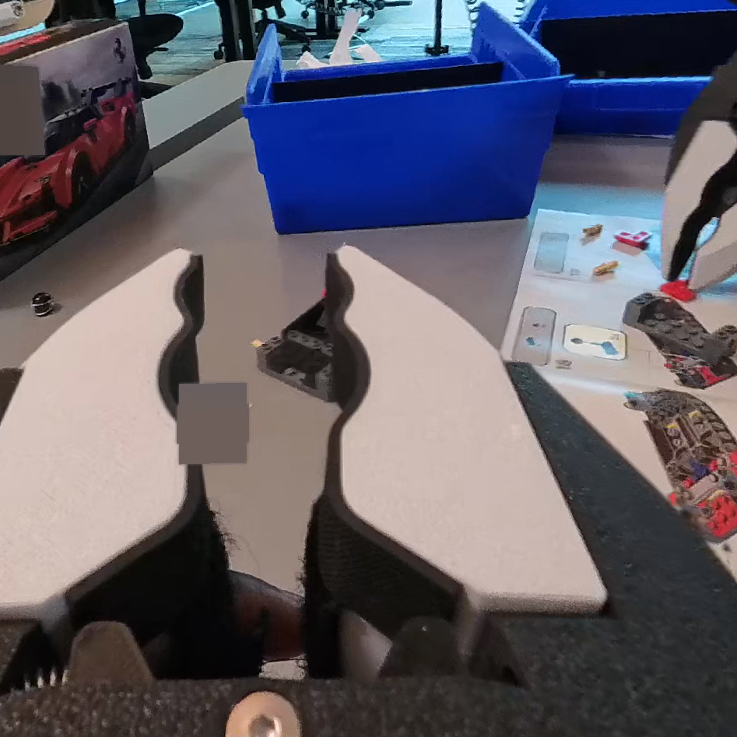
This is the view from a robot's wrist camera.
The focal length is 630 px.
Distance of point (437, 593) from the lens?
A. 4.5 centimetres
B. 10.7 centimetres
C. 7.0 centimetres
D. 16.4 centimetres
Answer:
C. 7.0 centimetres
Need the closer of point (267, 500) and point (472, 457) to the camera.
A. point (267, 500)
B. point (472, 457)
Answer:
B. point (472, 457)
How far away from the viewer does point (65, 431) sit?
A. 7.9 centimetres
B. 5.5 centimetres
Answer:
A. 7.9 centimetres
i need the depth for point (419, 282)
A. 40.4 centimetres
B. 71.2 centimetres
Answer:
A. 40.4 centimetres
